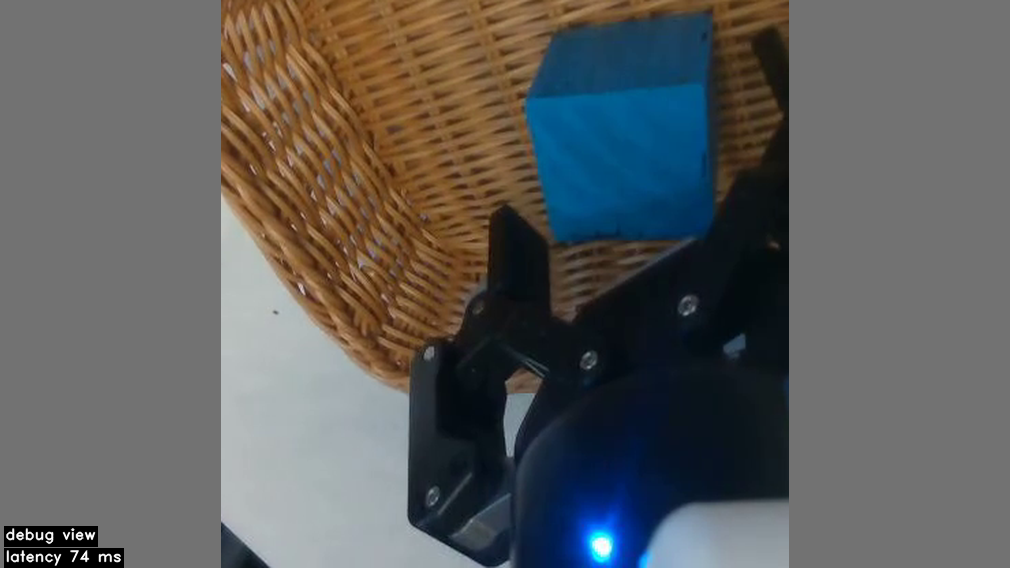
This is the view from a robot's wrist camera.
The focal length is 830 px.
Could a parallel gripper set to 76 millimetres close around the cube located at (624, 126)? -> yes
